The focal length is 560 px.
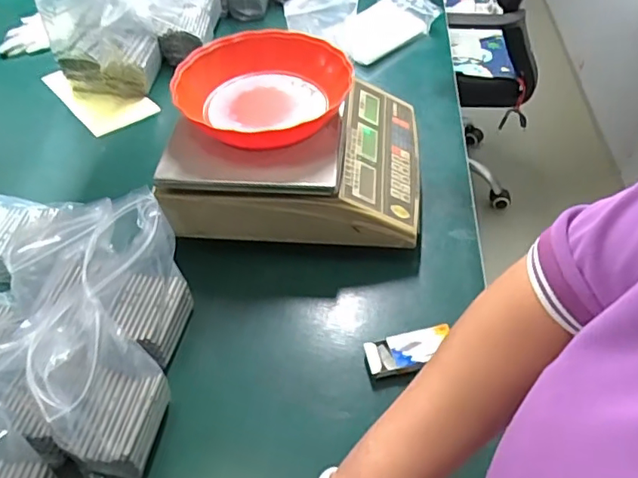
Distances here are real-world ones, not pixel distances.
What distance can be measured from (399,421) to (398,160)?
1.448 ft

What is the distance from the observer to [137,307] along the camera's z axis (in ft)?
1.867

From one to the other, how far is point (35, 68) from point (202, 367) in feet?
2.226

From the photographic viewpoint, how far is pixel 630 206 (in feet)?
0.947

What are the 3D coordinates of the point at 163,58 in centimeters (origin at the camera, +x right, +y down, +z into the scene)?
(-26.5, -30.9, 95.7)

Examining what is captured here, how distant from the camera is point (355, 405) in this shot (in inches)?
21.69

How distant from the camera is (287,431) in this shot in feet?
1.790

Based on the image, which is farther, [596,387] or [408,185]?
[408,185]

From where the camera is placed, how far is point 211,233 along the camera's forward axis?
0.663 m

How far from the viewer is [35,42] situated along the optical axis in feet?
3.337

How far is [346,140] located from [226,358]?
0.294m

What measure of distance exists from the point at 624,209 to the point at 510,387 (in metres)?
0.116

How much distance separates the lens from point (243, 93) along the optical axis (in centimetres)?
70.5

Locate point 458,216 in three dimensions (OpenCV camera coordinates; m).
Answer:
(0.179, -0.029, 0.720)

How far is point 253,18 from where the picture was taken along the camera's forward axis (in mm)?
1097

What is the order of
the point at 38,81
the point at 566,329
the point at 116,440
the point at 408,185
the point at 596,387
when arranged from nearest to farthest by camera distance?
1. the point at 596,387
2. the point at 566,329
3. the point at 116,440
4. the point at 408,185
5. the point at 38,81

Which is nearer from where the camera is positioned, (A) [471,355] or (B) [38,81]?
(A) [471,355]

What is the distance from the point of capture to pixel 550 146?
182.8 cm

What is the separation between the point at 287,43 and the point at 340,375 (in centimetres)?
42.5

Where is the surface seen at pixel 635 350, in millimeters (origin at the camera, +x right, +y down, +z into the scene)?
(123, 44, 219)

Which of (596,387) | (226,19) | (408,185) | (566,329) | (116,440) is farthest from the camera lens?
(226,19)

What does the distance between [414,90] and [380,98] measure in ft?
0.512

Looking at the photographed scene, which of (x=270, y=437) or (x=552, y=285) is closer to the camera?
(x=552, y=285)
